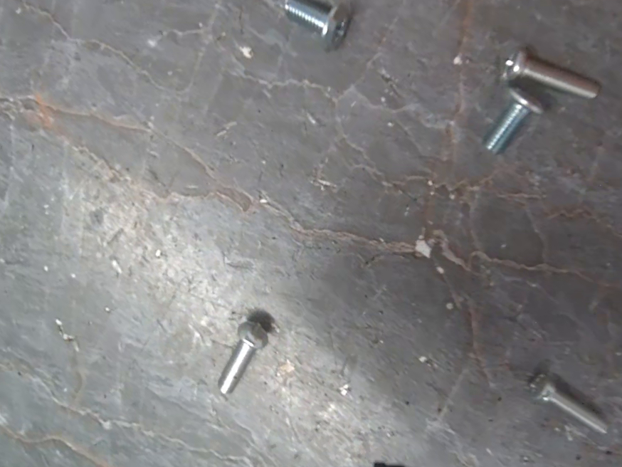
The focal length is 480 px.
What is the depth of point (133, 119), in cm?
14.3
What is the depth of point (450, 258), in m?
0.14
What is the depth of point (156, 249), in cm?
14.9
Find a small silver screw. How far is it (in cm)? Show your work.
Location: (251, 329)
Endpoints: (231, 391), (257, 322)
Span in pixels = √((257 − 231)² + (391 − 322)²) = 74 px
True span ≈ 2.3 cm
Distance from the camera = focal length × true span / span in pixels = 480 × 2.3 / 74 = 14.9 cm
